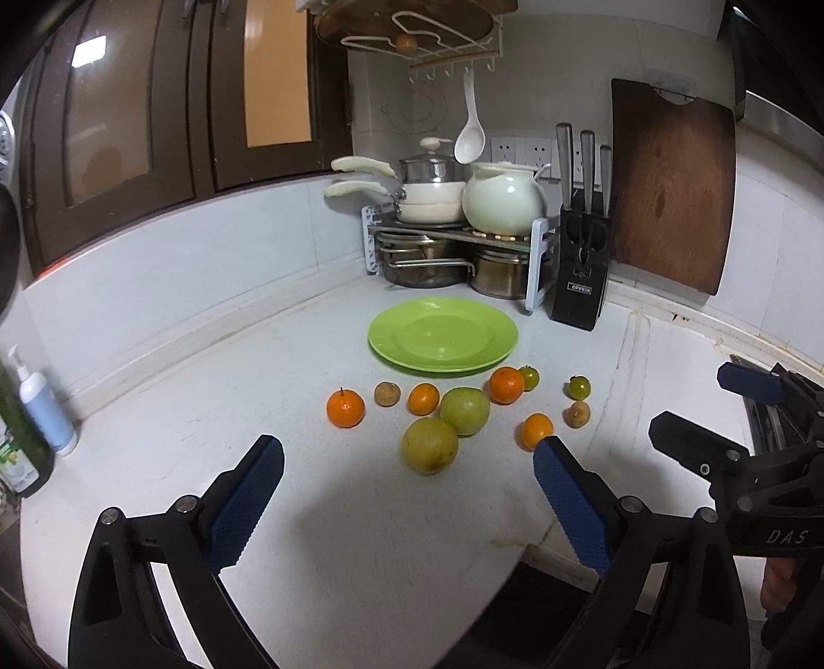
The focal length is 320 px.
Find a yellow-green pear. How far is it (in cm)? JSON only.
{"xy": [430, 445], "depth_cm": 25.3}
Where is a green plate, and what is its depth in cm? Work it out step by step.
Position in the image: (442, 335)
Opposite edges: (366, 337), (518, 337)
Span in the image = 518 - 366 = 152 px
Physical span ~ 21.8 cm
Distance = focal length * physical span / span in the image = 320 * 21.8 / 152 = 45.9 cm
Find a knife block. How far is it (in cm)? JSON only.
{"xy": [582, 268], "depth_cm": 44.6}
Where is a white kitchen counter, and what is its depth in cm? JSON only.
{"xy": [154, 402], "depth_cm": 35.9}
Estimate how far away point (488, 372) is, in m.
0.399
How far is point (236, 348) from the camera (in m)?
0.486
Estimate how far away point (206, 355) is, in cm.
46.7
